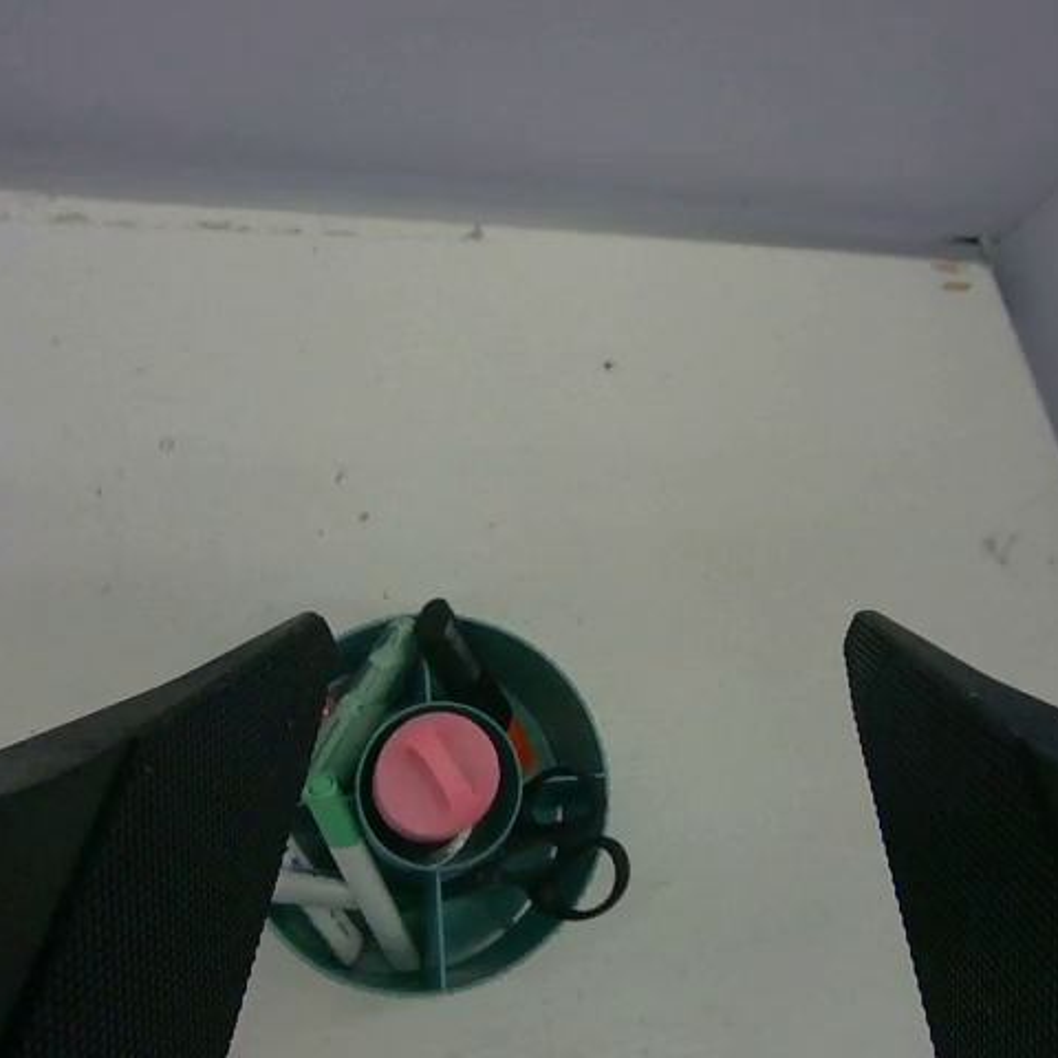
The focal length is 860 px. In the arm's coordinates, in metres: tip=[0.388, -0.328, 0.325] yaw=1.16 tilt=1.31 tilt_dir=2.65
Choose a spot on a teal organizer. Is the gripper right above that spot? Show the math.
Teal organizer: pixel (472, 935)
Where the gripper would land: (451, 810)
Offset right in the picture: about 0.025 m
Offset up in the picture: about -0.036 m
Picture right, in the arm's axes = (cos(yaw), sin(yaw)) = (cos(1.16), sin(1.16)) = (0.399, 0.917)
Picture up, in the arm's axes = (-sin(yaw), cos(yaw)) = (-0.917, 0.399)
Move = offset right * picture right + offset up * picture up = 0.025 * (0.399, 0.917) + (-0.036) * (-0.917, 0.399) = (0.043, 0.009) m
Target = tip + move = (0.388, -0.328) + (0.043, 0.009) = (0.431, -0.319) m
Distance to move = sqrt(0.043^2 + 0.009^2) = 0.044 m
Lined up (within 0.02 m)? 0.044 >= 0.02, so no
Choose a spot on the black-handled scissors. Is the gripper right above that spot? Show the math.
Black-handled scissors: pixel (565, 836)
Where the gripper would land: (451, 810)
Offset right in the picture: about 0.054 m
Offset up in the picture: about 0.001 m
Picture right, in the arm's axes = (cos(yaw), sin(yaw)) = (cos(1.16), sin(1.16)) = (0.399, 0.917)
Picture up, in the arm's axes = (-sin(yaw), cos(yaw)) = (-0.917, 0.399)
Move = offset right * picture right + offset up * picture up = 0.054 * (0.399, 0.917) + 0.001 * (-0.917, 0.399) = (0.021, 0.050) m
Target = tip + move = (0.388, -0.328) + (0.021, 0.050) = (0.409, -0.278) m
Distance to move = sqrt(0.021^2 + 0.050^2) = 0.054 m
Lined up (within 0.02 m)? 0.054 >= 0.02, so no
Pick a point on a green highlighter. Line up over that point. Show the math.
Green highlighter: pixel (360, 710)
Where the gripper would land: (451, 810)
Offset right in the picture: about -0.031 m
Offset up in the picture: about 0.046 m
Picture right, in the arm's axes = (cos(yaw), sin(yaw)) = (cos(1.16), sin(1.16)) = (0.399, 0.917)
Picture up, in the arm's axes = (-sin(yaw), cos(yaw)) = (-0.917, 0.399)
Move = offset right * picture right + offset up * picture up = -0.031 * (0.399, 0.917) + 0.046 * (-0.917, 0.399) = (-0.055, -0.010) m
Target = tip + move = (0.388, -0.328) + (-0.055, -0.010) = (0.333, -0.338) m
Distance to move = sqrt((-0.055)^2 + (-0.010)^2) = 0.056 m
Lined up to begin with (within 0.02 m)? 0.056 >= 0.02, so no
